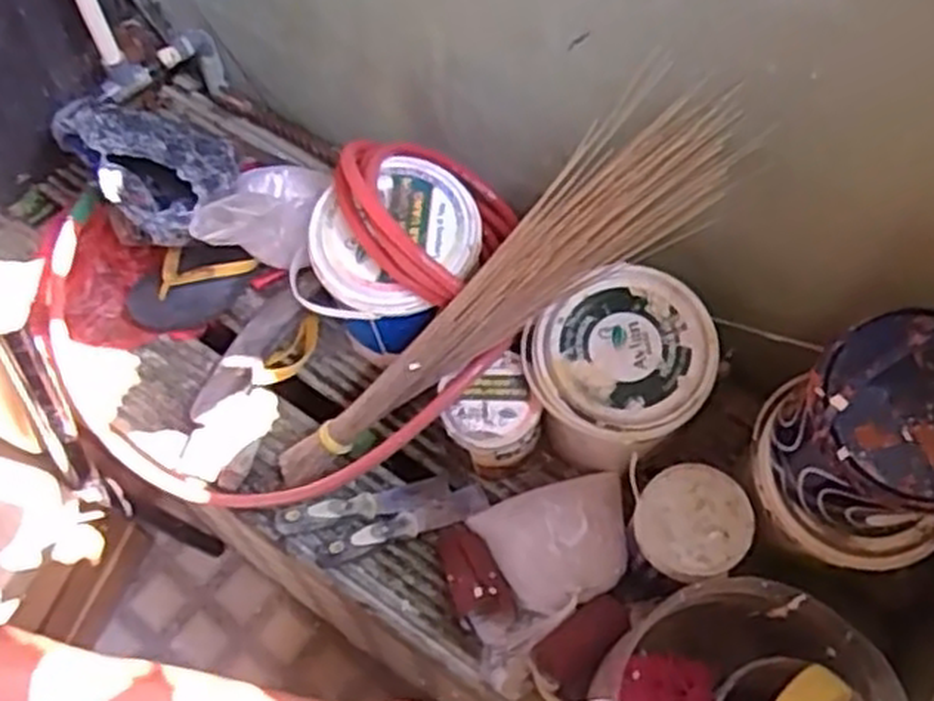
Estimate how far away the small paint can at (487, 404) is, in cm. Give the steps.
Edges: (447, 435), (521, 365)
Real span ≈ 10.9 cm
Apparent span = √((521 - 447)² + (435 - 365)²) = 102 px
Focal length ≈ 890 px
Depth = focal length × real span / apparent span = 890 × 10.9 / 102 = 95.1 cm
